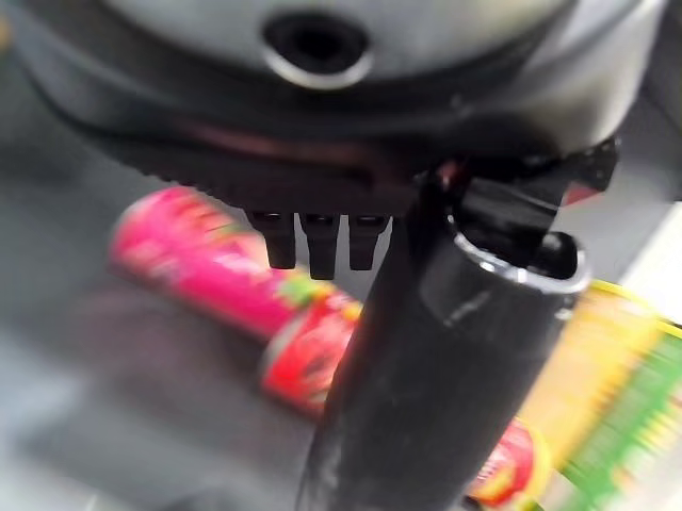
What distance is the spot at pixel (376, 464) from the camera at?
3 inches.
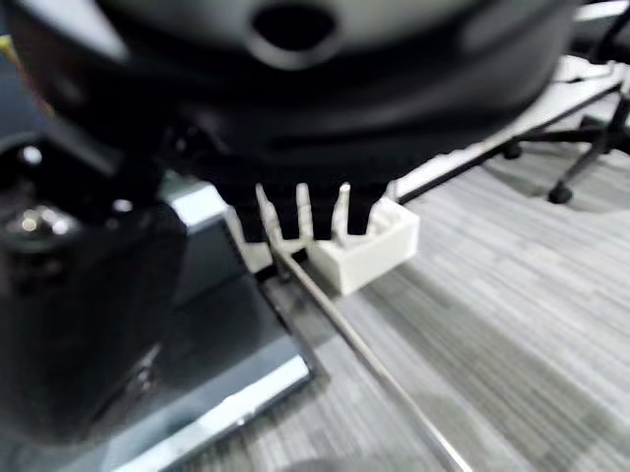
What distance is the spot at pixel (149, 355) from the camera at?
3 inches.
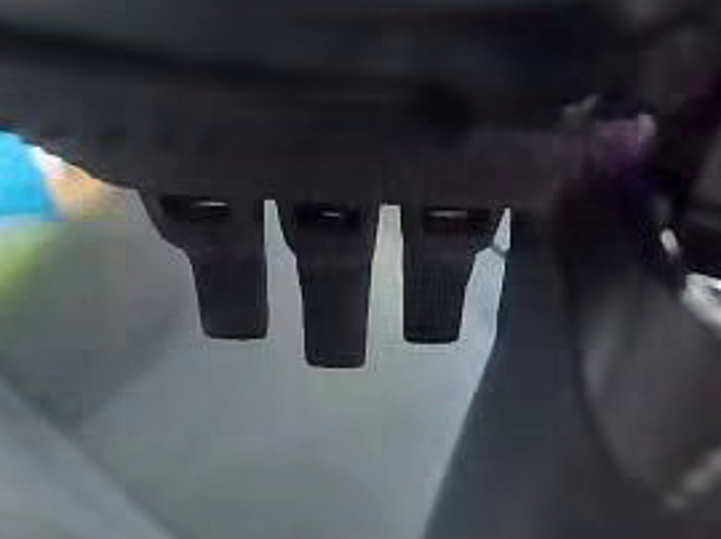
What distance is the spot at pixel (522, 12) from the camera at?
2 inches.
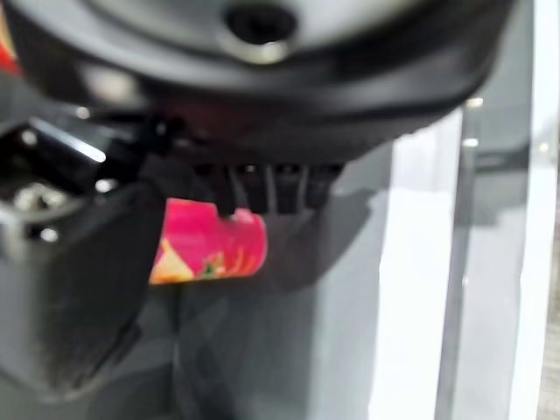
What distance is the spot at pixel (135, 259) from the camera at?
3 inches.
